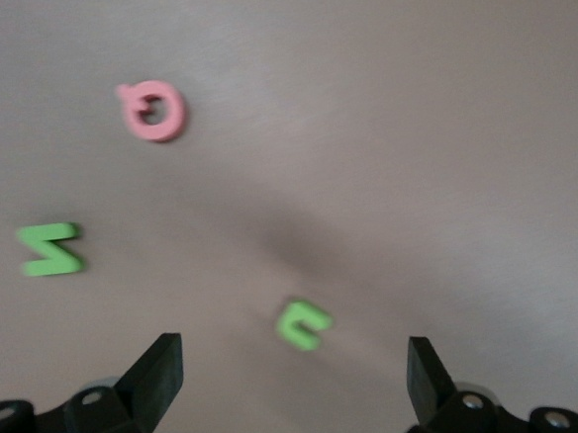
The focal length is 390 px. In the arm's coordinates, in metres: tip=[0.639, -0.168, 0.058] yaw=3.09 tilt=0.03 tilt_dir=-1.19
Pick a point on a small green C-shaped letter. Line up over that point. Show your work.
Small green C-shaped letter: at (302, 322)
Where the gripper would land: (303, 310)
Error right in the picture ~ -0.002 m
Error up in the picture ~ -0.009 m
Picture right, in the arm's axes = (cos(yaw), sin(yaw)) = (cos(3.09), sin(3.09)) = (-0.999, 0.052)
Picture up, in the arm's axes = (-sin(yaw), cos(yaw)) = (-0.052, -0.999)
Move = error right * picture right + error up * picture up = -0.002 * (-0.999, 0.052) + (-0.009) * (-0.052, -0.999) = (0.002, 0.009) m
Goal = tip + move = (0.639, -0.168) + (0.002, 0.009) = (0.641, -0.159) m
Length of the move = sqrt(0.002**2 + 0.009**2) = 0.009 m
Lined up to begin with (within 0.02 m)? 0.009 < 0.02, so yes
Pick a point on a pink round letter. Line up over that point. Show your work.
Pink round letter: at (153, 112)
Where the gripper would land: (303, 310)
Error right in the picture ~ -0.085 m
Error up in the picture ~ 0.117 m
Picture right, in the arm's axes = (cos(yaw), sin(yaw)) = (cos(3.09), sin(3.09)) = (-0.999, 0.052)
Picture up, in the arm's axes = (-sin(yaw), cos(yaw)) = (-0.052, -0.999)
Move = error right * picture right + error up * picture up = -0.085 * (-0.999, 0.052) + 0.117 * (-0.052, -0.999) = (0.079, -0.121) m
Goal = tip + move = (0.639, -0.168) + (0.079, -0.121) = (0.718, -0.289) m
Length of the move = sqrt(0.079**2 + (-0.121)**2) = 0.145 m
Lined up to begin with (within 0.02 m)? 0.145 >= 0.02, so no
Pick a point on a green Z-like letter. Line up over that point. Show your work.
Green Z-like letter: at (49, 249)
Where the gripper would land: (303, 310)
Error right in the picture ~ -0.149 m
Error up in the picture ~ 0.038 m
Picture right, in the arm's axes = (cos(yaw), sin(yaw)) = (cos(3.09), sin(3.09)) = (-0.999, 0.052)
Picture up, in the arm's axes = (-sin(yaw), cos(yaw)) = (-0.052, -0.999)
Move = error right * picture right + error up * picture up = -0.149 * (-0.999, 0.052) + 0.038 * (-0.052, -0.999) = (0.147, -0.046) m
Goal = tip + move = (0.639, -0.168) + (0.147, -0.046) = (0.786, -0.214) m
Length of the move = sqrt(0.147**2 + (-0.046)**2) = 0.154 m
Lined up to begin with (within 0.02 m)? 0.154 >= 0.02, so no
